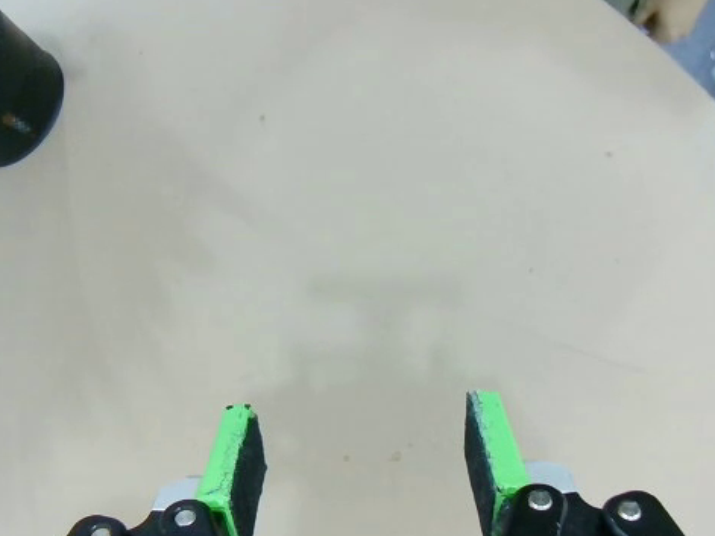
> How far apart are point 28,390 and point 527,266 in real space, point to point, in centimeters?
Approx. 28.9 centimeters
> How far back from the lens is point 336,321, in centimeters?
Approx. 28.0 centimeters
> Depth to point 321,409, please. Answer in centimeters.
Approx. 27.5 centimeters
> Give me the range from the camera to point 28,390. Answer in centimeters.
Approx. 27.0 centimeters
